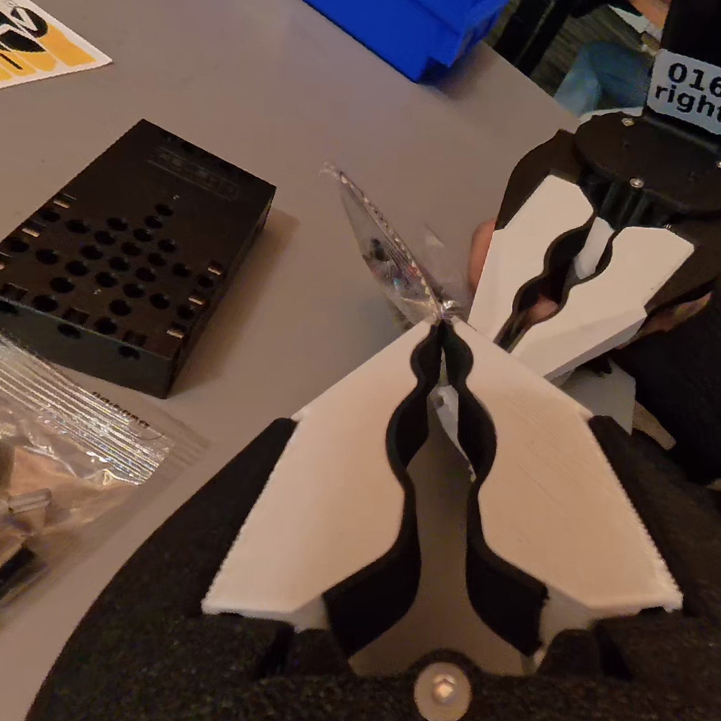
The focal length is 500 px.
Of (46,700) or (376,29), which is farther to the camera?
(376,29)

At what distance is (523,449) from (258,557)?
0.149 ft

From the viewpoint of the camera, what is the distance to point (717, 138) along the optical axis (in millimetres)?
192

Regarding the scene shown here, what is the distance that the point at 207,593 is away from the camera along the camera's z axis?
6.9cm

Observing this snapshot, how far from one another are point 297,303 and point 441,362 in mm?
111

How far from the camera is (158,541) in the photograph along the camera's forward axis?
0.078 m

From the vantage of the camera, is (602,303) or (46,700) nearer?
(46,700)

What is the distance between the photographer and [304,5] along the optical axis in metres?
0.414

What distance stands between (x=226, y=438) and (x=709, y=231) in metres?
0.194

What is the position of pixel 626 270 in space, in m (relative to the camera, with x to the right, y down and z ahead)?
(0.094, -0.032, 0.165)

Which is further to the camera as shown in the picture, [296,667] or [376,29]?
[376,29]

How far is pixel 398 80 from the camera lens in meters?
0.411

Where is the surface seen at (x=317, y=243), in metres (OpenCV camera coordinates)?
(-0.019, -0.059, 0.261)

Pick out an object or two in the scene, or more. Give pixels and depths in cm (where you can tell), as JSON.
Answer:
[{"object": "black perforated box", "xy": [120, 253], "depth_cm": 18.3}, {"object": "grey table", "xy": [211, 85], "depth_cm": 30.2}, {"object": "small clear plastic bag", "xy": [386, 253]}]

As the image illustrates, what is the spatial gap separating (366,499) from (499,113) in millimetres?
482

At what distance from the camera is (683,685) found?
0.164 ft

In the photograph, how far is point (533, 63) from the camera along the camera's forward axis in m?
2.357

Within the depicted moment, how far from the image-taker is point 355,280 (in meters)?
0.257
